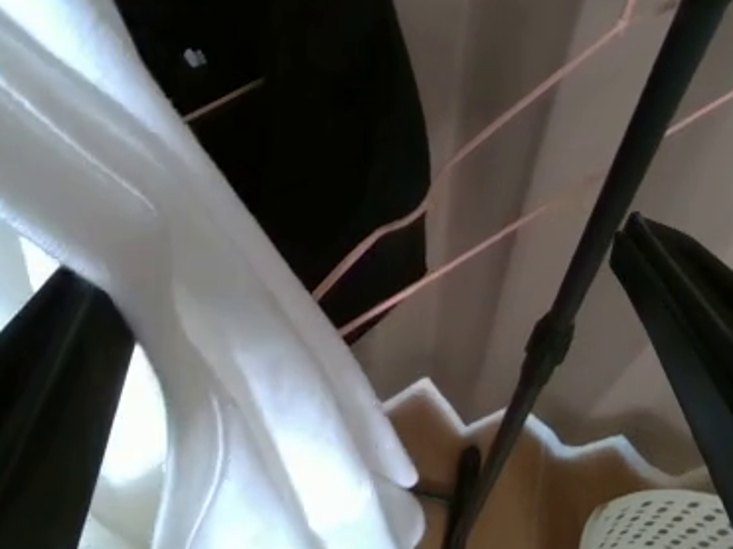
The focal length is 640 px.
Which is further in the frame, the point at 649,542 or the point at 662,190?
the point at 649,542

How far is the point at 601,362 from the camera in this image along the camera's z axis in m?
1.040

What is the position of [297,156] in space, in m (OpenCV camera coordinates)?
(-0.054, -0.091, 0.490)

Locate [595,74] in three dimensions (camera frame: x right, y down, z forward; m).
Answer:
(0.209, -0.185, 0.598)

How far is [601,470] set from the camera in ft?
4.076

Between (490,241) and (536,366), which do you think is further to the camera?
(490,241)

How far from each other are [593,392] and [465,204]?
1.622ft

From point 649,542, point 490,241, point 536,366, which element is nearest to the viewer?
point 536,366

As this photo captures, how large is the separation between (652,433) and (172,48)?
42.34 inches

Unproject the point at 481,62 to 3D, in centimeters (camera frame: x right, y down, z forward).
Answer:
(11.4, -21.6, 65.2)

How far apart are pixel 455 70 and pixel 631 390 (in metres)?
0.666

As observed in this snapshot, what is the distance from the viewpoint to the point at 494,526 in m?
1.177

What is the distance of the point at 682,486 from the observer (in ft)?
3.989

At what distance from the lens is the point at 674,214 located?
76.0 cm

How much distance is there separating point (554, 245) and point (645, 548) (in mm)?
632

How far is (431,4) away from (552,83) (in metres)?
0.138

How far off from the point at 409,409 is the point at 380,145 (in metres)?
0.836

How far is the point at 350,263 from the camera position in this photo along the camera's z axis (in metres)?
0.629

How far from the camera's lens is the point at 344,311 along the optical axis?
2.196 ft

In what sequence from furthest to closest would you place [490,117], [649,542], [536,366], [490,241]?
[649,542], [490,241], [490,117], [536,366]

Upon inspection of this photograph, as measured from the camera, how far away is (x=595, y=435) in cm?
122.5

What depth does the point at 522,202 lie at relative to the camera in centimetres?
75.4

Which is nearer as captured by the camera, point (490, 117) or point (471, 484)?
point (490, 117)
